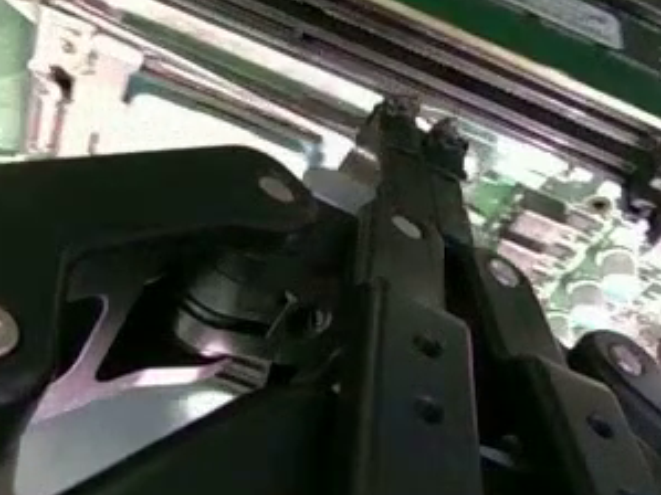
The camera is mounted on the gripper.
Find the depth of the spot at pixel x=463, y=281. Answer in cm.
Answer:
12.0 centimeters
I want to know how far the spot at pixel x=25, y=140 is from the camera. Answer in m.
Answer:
0.199 meters
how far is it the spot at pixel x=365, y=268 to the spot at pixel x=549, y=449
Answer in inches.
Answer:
1.2 inches
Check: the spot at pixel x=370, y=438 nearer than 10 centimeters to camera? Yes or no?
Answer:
yes
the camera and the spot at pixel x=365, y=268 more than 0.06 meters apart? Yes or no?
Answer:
yes
